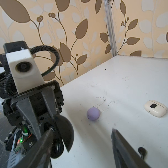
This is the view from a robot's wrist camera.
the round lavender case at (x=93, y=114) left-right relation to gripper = Right.
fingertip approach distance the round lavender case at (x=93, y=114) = 7.6 inches.
